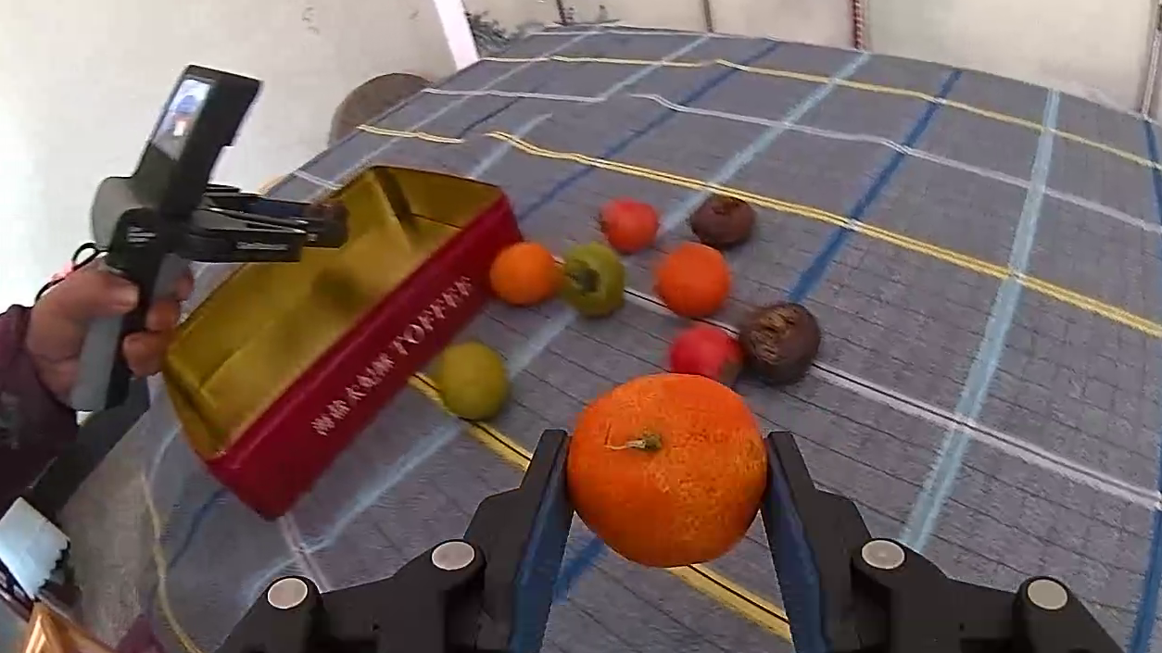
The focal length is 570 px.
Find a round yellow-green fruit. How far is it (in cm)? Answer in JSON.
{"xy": [473, 380], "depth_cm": 24.9}
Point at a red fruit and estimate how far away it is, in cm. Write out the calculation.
Position in the image: (704, 350)
Opposite edges: (673, 343), (741, 359)
Size in pixels = √((741 − 673)² + (359 − 343)²) = 70 px
Real size ≈ 3.0 cm
Distance from the camera = focal length × real size / size in pixels = 570 × 3.0 / 70 = 24.4 cm
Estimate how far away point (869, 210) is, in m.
0.340
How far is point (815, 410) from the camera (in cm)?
24.0
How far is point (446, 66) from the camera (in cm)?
185.1
